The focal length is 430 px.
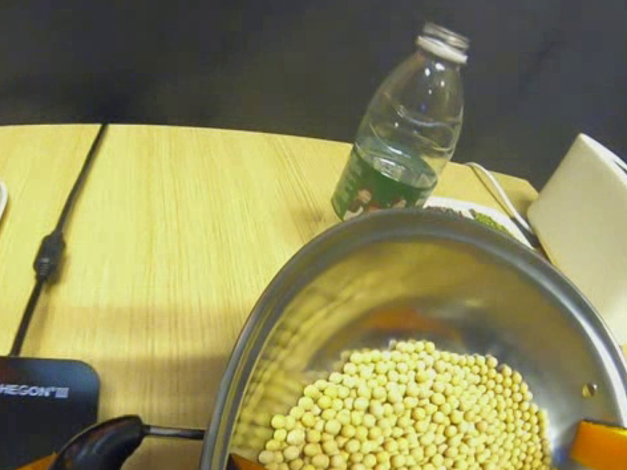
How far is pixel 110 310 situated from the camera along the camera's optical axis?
0.25m

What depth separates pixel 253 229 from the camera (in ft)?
1.19

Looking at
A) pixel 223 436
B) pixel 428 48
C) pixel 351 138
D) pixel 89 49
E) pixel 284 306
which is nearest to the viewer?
pixel 223 436

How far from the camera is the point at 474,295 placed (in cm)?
24.3

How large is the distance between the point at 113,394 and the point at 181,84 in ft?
1.32

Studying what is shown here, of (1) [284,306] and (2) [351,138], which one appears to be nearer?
(1) [284,306]

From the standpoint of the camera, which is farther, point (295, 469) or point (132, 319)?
point (132, 319)

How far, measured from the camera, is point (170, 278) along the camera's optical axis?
29.0 centimetres

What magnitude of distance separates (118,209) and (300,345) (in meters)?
0.23

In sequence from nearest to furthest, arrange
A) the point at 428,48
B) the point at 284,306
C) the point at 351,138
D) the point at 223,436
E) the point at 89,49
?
the point at 223,436
the point at 284,306
the point at 428,48
the point at 89,49
the point at 351,138

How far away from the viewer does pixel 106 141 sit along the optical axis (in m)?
0.41

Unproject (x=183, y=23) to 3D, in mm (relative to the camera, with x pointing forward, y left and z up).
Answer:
(411, 118, 277)

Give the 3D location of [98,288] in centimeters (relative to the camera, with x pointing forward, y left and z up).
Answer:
(26.0, 14.7, -4.2)

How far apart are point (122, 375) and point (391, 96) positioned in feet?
0.84

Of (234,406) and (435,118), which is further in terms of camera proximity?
(435,118)

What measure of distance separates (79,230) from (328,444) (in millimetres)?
260

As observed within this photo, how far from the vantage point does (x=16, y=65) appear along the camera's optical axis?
14.28 inches

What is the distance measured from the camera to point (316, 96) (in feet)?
1.72

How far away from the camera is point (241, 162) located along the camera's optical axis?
0.45m

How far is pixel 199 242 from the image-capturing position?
0.33m

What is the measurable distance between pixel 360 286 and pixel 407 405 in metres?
0.08

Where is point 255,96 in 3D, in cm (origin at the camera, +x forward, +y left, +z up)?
(49.9, 5.9, 19.5)

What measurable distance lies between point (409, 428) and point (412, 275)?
0.09 m
